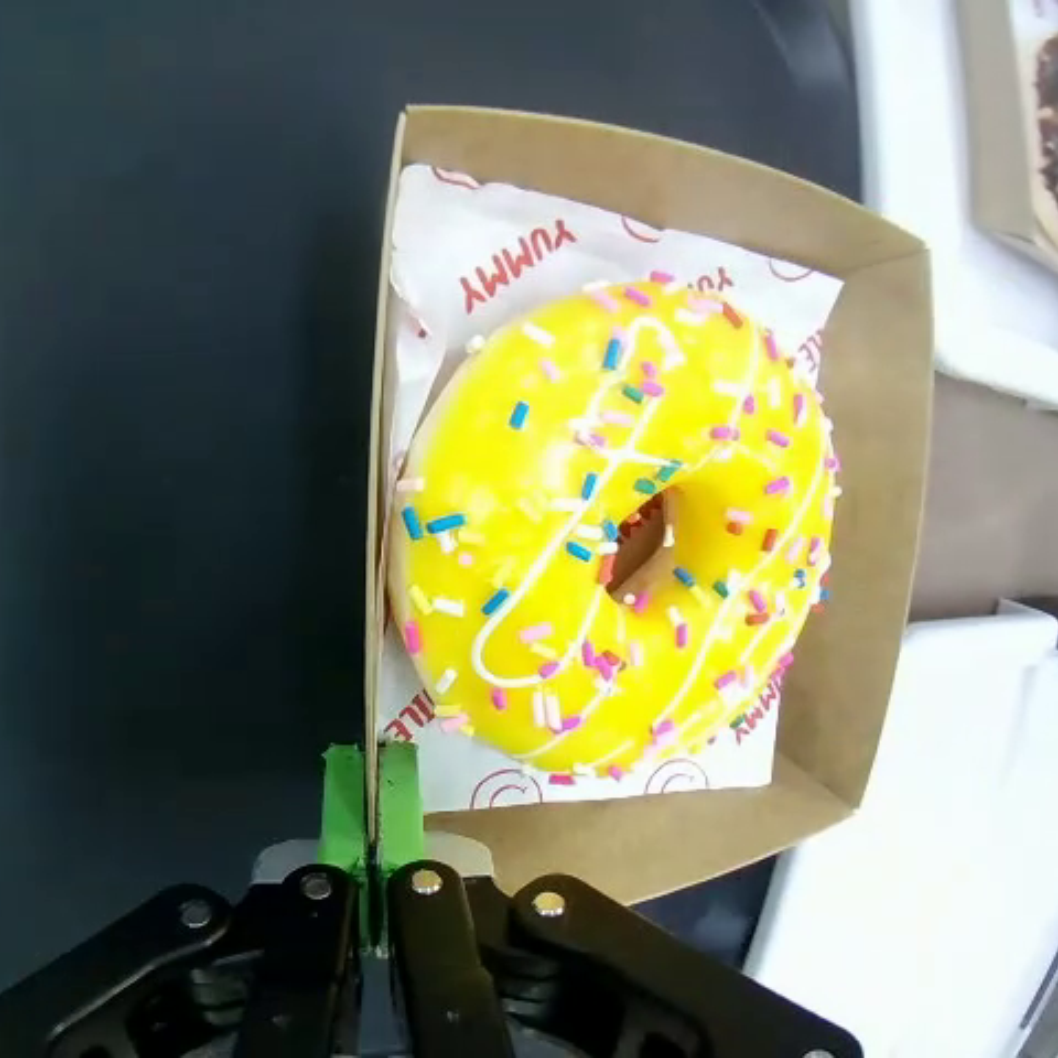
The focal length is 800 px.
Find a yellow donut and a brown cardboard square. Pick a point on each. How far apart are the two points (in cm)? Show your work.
Yellow donut: at (627, 395), depth ≈ 11.0 cm
Brown cardboard square: at (640, 847), depth ≈ 15.2 cm
Offset in the image plane ≈ 8.5 cm
Depth offset = 15.2 - 11.0 = 4.2 cm
Total distance = √(offset in the image plane² + depth offset²) = √(8.5² + 4.2²) = 9.5 cm
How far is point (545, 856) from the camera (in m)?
0.147
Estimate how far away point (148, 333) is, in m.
0.154
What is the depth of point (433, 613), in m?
0.116
